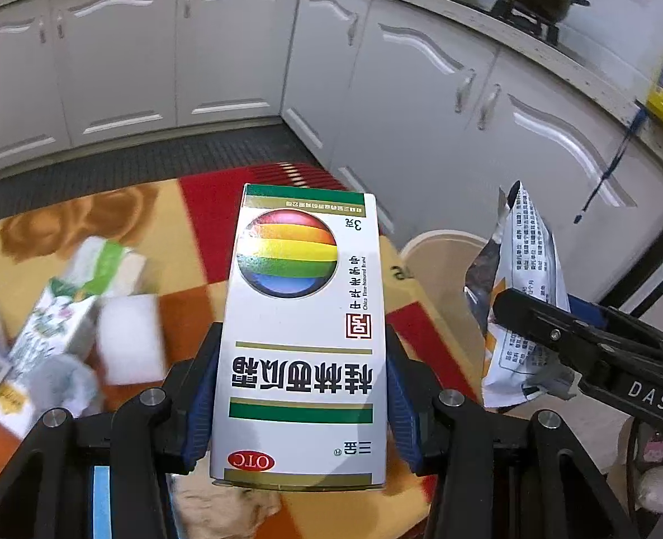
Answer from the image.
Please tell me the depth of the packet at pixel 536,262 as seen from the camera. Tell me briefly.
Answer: Looks like 154 mm.
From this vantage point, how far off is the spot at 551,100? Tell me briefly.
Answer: I'd say 471 mm.
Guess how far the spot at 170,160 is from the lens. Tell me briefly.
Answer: Roughly 1169 mm.
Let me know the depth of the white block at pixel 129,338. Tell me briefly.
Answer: Looks like 188 mm.
